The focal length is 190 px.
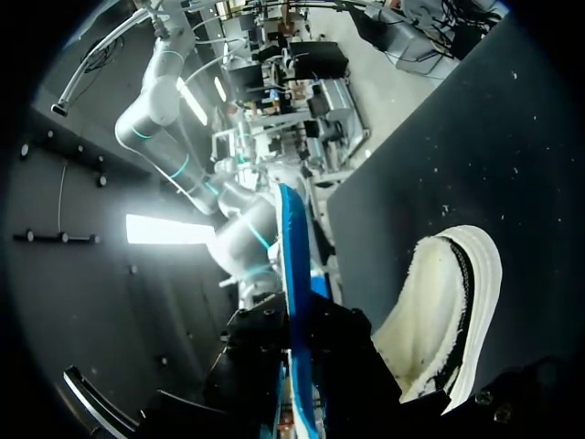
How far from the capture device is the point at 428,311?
114 mm

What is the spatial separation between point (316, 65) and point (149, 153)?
1884mm

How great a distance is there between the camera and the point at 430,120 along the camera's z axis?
0.13 meters

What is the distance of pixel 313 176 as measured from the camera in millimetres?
1334

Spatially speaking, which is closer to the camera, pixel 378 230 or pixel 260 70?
pixel 378 230

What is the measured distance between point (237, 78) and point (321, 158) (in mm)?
1916

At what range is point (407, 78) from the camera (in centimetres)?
80.0

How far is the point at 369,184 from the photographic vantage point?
31.3cm

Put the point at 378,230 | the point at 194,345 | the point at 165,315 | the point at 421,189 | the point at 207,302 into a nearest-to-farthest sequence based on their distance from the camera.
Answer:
the point at 421,189 → the point at 378,230 → the point at 165,315 → the point at 194,345 → the point at 207,302

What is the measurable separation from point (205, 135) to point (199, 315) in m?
4.17

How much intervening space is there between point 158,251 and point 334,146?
317.3 centimetres

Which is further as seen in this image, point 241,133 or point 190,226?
point 190,226

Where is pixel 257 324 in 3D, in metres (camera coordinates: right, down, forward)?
(-0.019, 0.046, 0.079)

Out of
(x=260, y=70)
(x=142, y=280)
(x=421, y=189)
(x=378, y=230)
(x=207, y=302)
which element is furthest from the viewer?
(x=207, y=302)

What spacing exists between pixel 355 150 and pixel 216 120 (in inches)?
176.06

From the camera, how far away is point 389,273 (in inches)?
11.40

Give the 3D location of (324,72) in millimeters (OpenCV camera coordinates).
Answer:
(272, -1593, 1547)

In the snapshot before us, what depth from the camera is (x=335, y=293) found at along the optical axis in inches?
53.80

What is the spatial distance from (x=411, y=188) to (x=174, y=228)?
2354 mm

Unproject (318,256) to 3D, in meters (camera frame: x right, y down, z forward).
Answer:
(0.145, 0.221, 1.345)

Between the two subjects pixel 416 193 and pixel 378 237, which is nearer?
pixel 416 193

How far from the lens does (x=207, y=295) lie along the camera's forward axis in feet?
12.25

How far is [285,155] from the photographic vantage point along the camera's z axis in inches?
146.49
